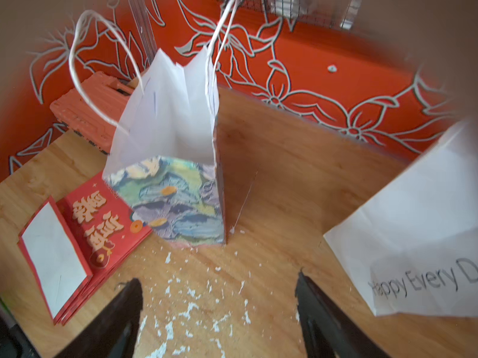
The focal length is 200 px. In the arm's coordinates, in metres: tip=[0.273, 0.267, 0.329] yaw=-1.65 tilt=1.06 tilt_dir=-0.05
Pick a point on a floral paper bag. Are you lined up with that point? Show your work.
Floral paper bag: pixel (175, 173)
Spot straight below the gripper: (228, 311)
Gap right in the image ≈ -0.053 m
Gap up in the image ≈ 0.108 m
Image right, in the arm's axes = (cos(yaw), sin(yaw)) = (cos(-1.65), sin(-1.65)) = (-0.079, -0.997)
Image up, in the arm's axes = (-sin(yaw), cos(yaw)) = (0.997, -0.079)
Move = gap right × image right + gap up × image up = -0.053 × (-0.079, -0.997) + 0.108 × (0.997, -0.079) = (0.112, 0.044) m
Target = tip + move = (0.273, 0.267) + (0.112, 0.044) = (0.385, 0.311) m
Length of the move = √(0.112² + 0.044²) = 0.120 m
Lined up (within 0.02 m)? 0.120 ≥ 0.02, so no
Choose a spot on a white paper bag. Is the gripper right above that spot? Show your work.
White paper bag: pixel (423, 236)
Spot straight below the gripper: (228, 311)
Gap right in the image ≈ 0.238 m
Gap up in the image ≈ 0.070 m
Image right, in the arm's axes = (cos(yaw), sin(yaw)) = (cos(-1.65), sin(-1.65)) = (-0.079, -0.997)
Image up, in the arm's axes = (-sin(yaw), cos(yaw)) = (0.997, -0.079)
Move = gap right × image right + gap up × image up = 0.238 × (-0.079, -0.997) + 0.070 × (0.997, -0.079) = (0.051, -0.243) m
Target = tip + move = (0.273, 0.267) + (0.051, -0.243) = (0.324, 0.024) m
Length of the move = √(0.051² + (-0.243)²) = 0.248 m
Lined up (within 0.02 m)? 0.248 ≥ 0.02, so no
